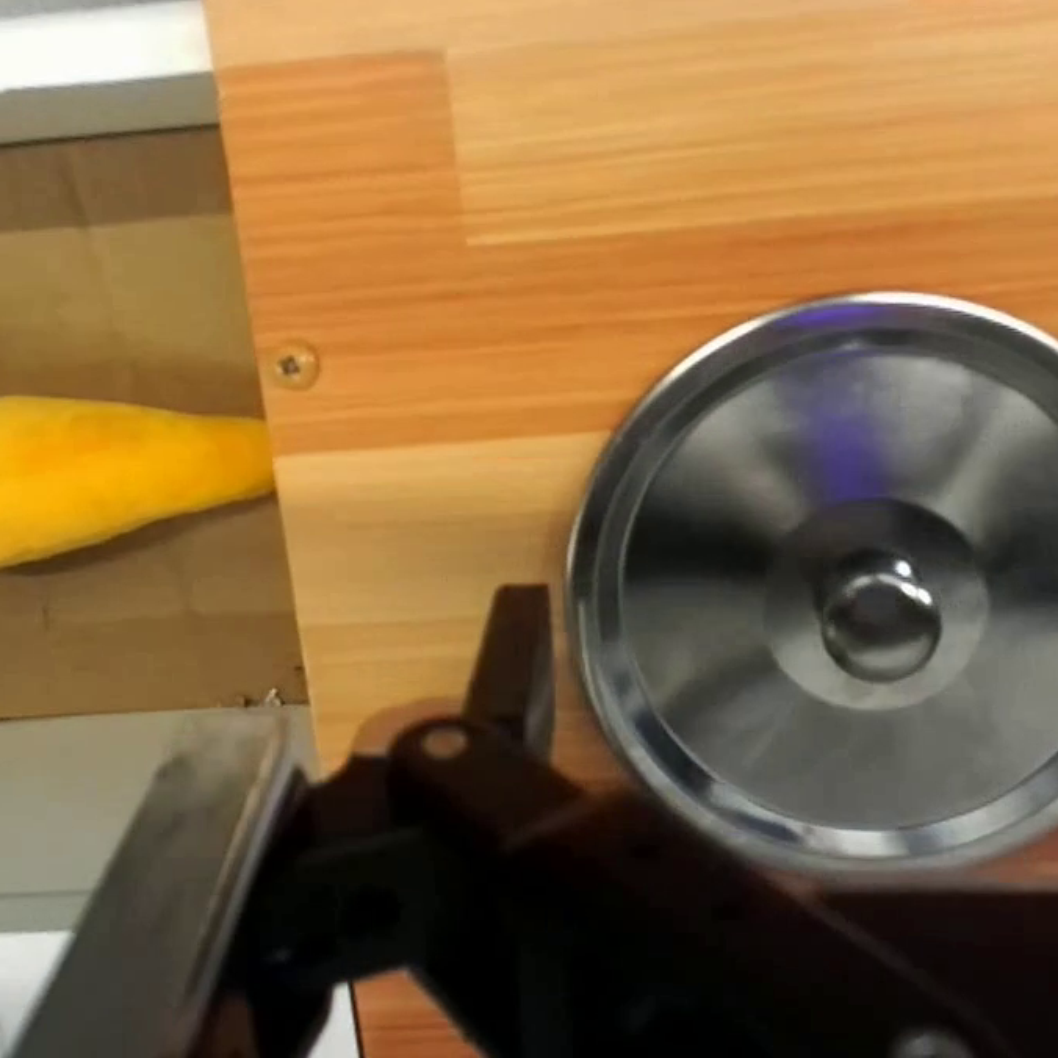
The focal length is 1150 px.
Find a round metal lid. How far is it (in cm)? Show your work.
Pixel: (878, 546)
Edge pixels: (870, 295), (886, 867)
Span in pixels = √((886 − 870)² + (867 − 295)²) = 572 px
Physical span ≈ 9.6 cm
Distance from the camera = focal length × physical span ÷ span in pixels = 1150 × 9.6 ÷ 572 = 19.3 cm
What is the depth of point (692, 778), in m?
0.196
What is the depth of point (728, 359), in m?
0.180
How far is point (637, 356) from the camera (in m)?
0.182
